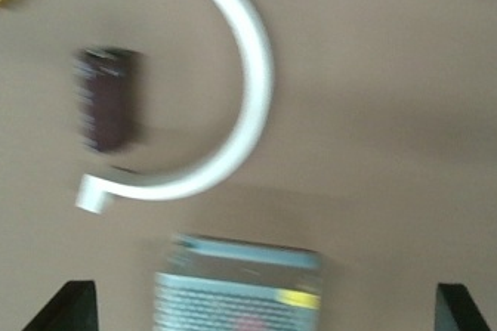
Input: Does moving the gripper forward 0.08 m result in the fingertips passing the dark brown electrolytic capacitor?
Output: No
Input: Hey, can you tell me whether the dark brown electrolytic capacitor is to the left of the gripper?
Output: Yes
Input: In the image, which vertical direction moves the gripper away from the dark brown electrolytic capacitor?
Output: Down
